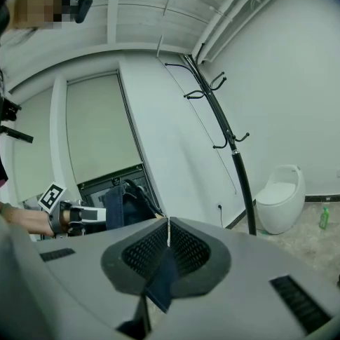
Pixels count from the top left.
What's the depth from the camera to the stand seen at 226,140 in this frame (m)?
0.570 m.
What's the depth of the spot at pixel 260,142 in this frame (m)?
1.290 m.
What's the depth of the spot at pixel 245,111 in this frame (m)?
1.303 m.
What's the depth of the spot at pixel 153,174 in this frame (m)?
0.972 m.
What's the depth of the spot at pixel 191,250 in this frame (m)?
0.072 m.
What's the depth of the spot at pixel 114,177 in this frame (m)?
1.079 m.
